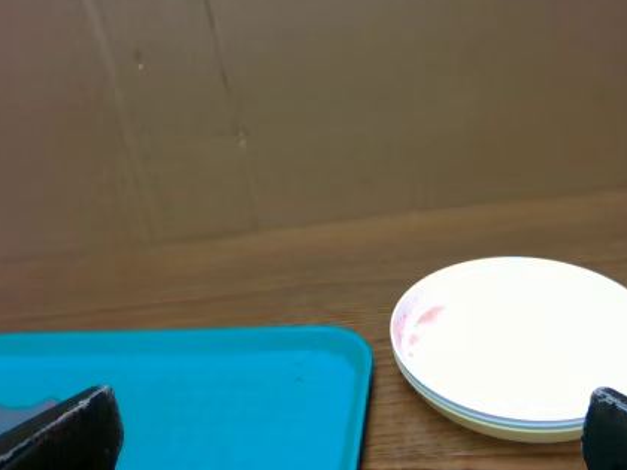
The distance from the camera to the tray seen at 250,402 is 14.2 in.
The distance from the camera to the cardboard wall seen at 354,90 is 22.1 in.
The distance from the camera to the spot at 88,445 is 3.4 in.
The distance from the camera to the spot at 203,215 is 25.9 in.
The distance from the camera to the spot at 390,66 is 21.5 in.
The distance from the camera to the spot at 365,272 is 19.8 in.
In this image, the depth of the spot at 191,294 is roughly 20.8 in.
The range from the camera to the spot at 188,236 is 26.5 in.
